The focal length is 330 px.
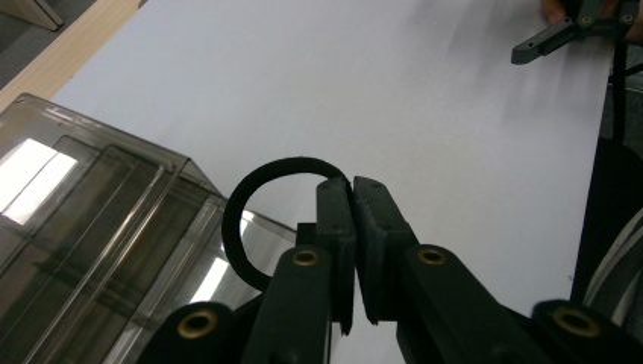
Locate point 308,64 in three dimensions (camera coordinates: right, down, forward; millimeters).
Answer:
(-13, -122, 340)

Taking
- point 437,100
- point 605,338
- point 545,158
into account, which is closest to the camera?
point 605,338

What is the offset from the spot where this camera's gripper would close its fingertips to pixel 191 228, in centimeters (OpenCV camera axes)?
(-9.1, 2.1, 9.3)

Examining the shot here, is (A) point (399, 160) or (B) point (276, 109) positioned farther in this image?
(B) point (276, 109)

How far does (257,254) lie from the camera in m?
0.258

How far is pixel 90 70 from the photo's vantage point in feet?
1.181

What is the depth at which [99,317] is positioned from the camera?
16.3 cm

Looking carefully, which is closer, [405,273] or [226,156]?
[405,273]

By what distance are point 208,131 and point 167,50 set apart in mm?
128

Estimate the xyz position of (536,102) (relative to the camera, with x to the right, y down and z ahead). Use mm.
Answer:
(196, -73, 299)

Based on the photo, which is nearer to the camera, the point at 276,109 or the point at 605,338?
the point at 605,338

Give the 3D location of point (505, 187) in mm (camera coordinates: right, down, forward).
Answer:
(150, 4, 266)

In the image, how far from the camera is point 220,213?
0.757 ft

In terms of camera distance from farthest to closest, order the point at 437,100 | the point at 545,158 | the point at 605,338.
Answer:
the point at 437,100 > the point at 545,158 > the point at 605,338

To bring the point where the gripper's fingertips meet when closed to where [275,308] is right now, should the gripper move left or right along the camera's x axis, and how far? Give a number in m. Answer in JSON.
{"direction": "left", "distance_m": 0.018}

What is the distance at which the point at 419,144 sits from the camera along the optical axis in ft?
0.950

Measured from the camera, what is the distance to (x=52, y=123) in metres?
0.209

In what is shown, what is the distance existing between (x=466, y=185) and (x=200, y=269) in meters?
0.217

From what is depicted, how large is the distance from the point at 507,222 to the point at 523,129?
0.299 ft

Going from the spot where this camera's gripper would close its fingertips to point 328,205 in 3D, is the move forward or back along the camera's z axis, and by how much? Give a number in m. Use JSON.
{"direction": "back", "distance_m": 0.018}

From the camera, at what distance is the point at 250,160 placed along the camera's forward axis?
0.296 meters

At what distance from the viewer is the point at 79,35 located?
0.416 meters

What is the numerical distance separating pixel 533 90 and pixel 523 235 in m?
0.145

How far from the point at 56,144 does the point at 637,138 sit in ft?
4.603

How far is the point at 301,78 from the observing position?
33.3cm

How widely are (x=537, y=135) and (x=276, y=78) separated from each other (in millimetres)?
248

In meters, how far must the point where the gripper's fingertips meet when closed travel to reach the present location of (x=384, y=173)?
0.173
